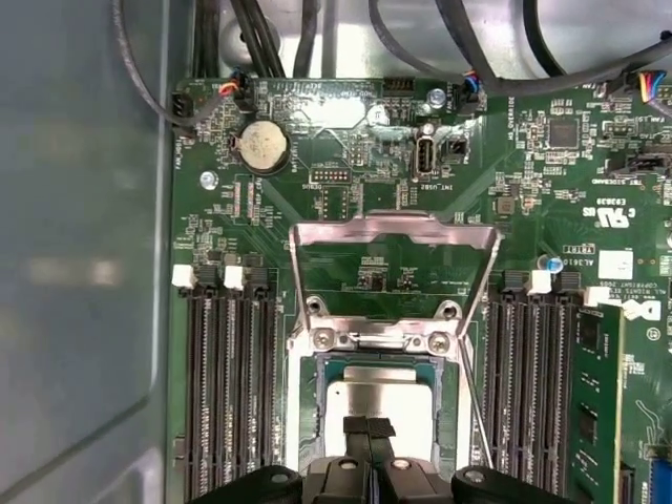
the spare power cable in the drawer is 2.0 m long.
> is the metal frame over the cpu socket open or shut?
it's open, swung up away from the chip.
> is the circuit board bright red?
no, the circuit board is green.
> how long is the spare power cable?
2.0 m
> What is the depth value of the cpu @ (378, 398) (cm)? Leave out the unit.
16.4
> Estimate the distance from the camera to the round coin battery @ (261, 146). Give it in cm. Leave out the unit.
16.9
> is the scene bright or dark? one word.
bright
